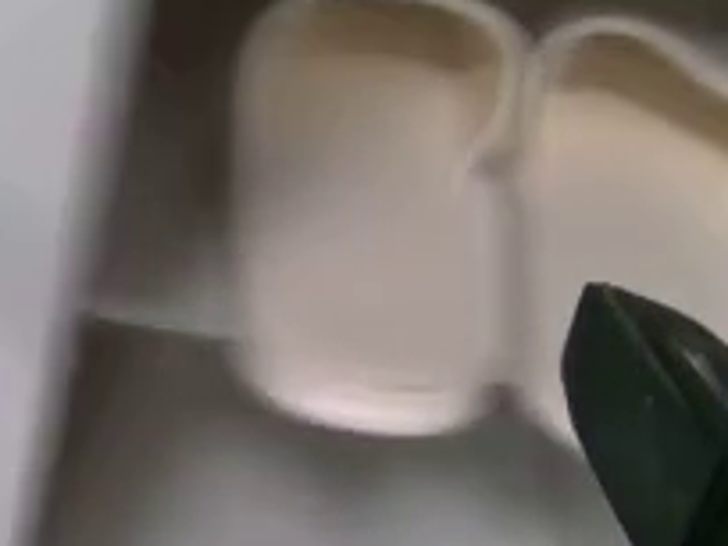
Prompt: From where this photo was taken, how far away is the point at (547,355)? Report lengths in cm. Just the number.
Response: 33.8

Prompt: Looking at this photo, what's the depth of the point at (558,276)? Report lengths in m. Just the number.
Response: 0.350

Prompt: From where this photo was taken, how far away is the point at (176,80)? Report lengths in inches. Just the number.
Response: 15.3

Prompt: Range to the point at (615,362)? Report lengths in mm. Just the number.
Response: 123

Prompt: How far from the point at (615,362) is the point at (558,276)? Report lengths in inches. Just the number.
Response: 9.0

